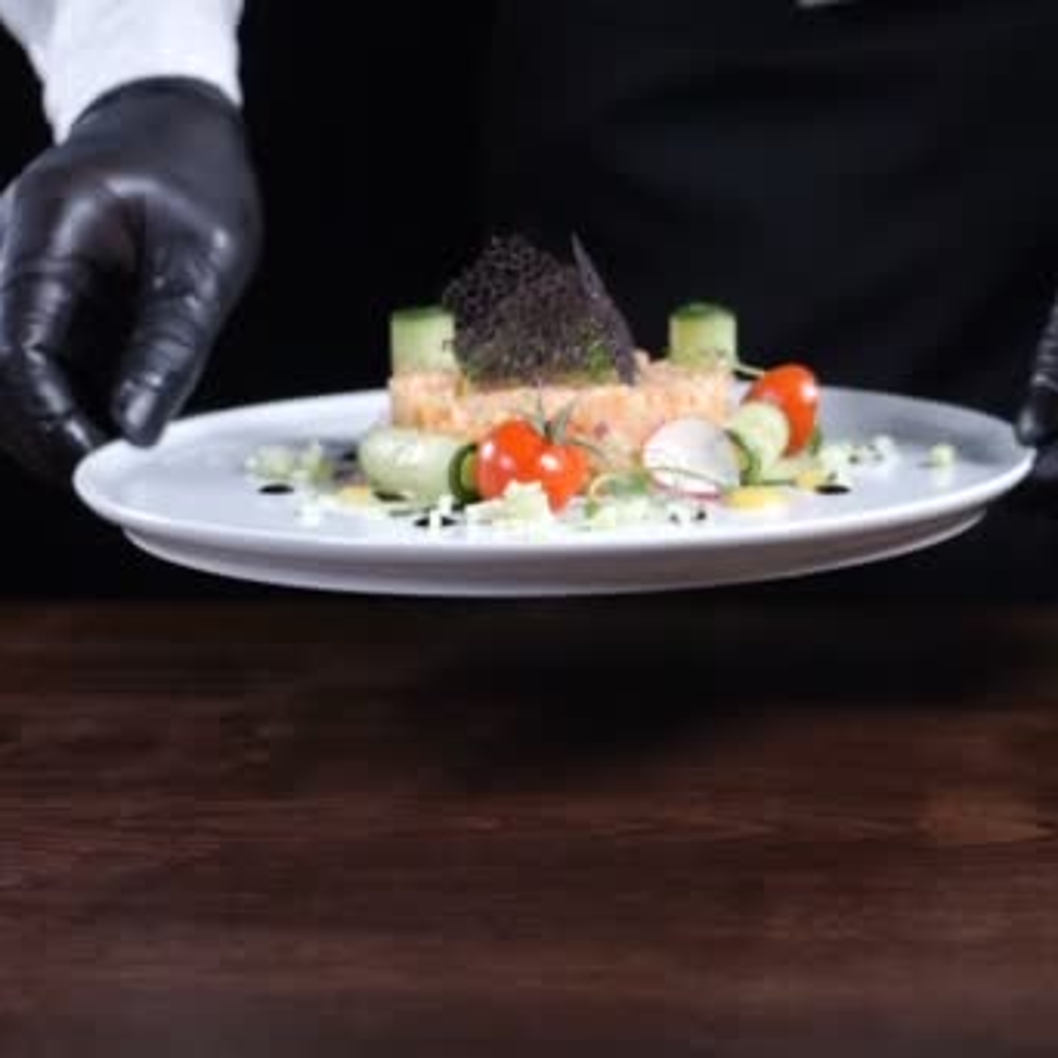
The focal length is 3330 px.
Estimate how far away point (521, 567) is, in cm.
89.9
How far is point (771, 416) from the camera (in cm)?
107.3
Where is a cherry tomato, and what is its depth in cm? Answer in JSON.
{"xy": [530, 462], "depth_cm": 103.0}
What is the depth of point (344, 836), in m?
0.884
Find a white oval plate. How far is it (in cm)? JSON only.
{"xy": [493, 564], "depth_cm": 89.8}
